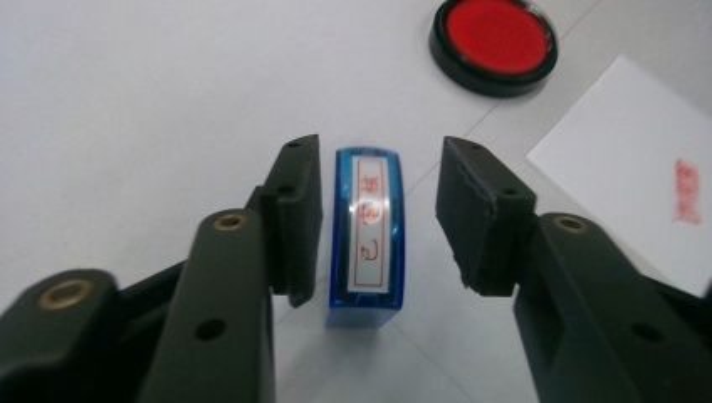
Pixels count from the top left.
From the viewpoint of this photo, the spot at (145, 143) is 0.160 m away.
Given the spot at (647, 32) and the spot at (355, 86), the farther one from the lens is the spot at (647, 32).
The z-distance from the camera to the spot at (410, 235) is 0.156 m.
As far as I can tell, the spot at (178, 79) is 0.176 m from the camera.
